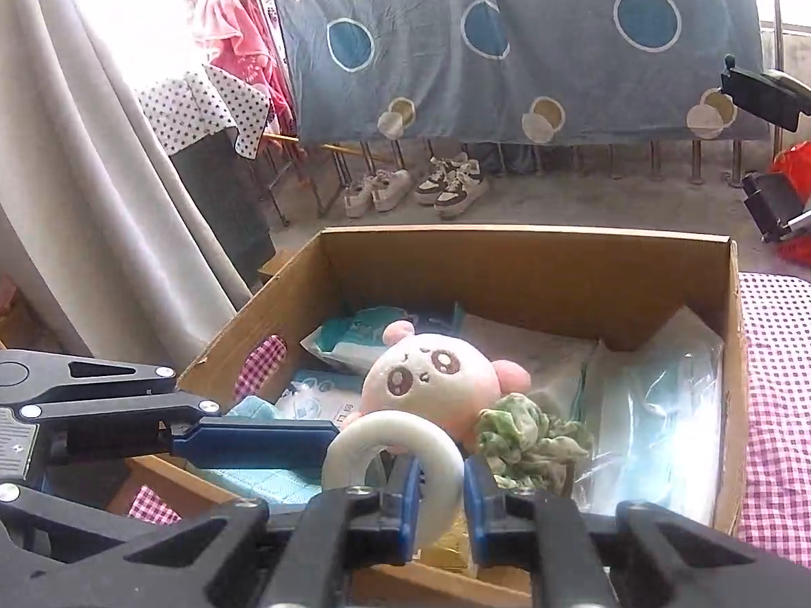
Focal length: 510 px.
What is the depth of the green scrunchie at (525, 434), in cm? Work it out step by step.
Actual size ≈ 7.4 cm
Edges: (476, 423), (571, 471)
Size in the image = √((571 - 476)² + (471 - 423)²) = 106 px
Distance = focal length × actual size / size in the image = 510 × 7.4 / 106 = 35.6 cm
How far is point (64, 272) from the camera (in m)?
1.049
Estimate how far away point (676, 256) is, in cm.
36.8
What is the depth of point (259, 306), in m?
0.437
